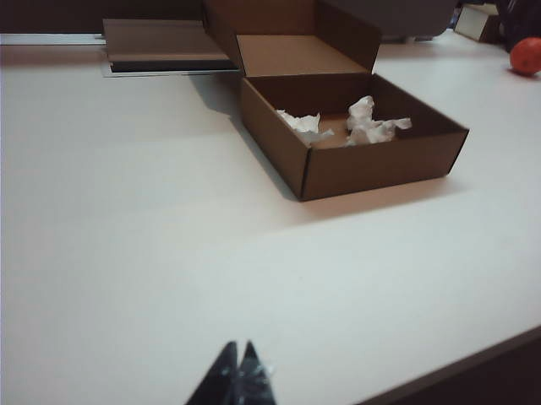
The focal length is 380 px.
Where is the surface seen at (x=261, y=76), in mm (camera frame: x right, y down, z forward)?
(-21, -165, 496)

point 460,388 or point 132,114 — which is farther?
point 132,114

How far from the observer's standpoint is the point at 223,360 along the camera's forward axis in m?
0.086

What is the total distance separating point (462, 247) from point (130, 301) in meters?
0.297

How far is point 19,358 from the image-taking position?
9.31 inches

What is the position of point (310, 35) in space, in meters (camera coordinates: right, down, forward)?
(0.058, -0.295, 0.676)

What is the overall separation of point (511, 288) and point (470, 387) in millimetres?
94

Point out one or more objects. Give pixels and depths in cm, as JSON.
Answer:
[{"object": "paper box", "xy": [364, 164], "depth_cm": 39.6}, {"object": "flat dark tray", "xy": [165, 46], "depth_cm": 68.1}, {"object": "orange ball", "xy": [525, 55], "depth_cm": 81.6}]

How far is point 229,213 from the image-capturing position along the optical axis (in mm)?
366

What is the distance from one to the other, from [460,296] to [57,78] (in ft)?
1.914

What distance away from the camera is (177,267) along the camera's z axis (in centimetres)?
30.8

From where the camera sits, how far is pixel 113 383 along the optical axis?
0.231 meters

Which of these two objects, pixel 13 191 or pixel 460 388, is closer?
pixel 460 388

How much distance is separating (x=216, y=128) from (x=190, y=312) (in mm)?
283

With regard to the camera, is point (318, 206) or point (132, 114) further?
point (132, 114)

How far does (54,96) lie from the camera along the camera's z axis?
20.23 inches

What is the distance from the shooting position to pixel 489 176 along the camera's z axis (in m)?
0.481

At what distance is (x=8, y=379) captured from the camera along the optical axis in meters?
0.226
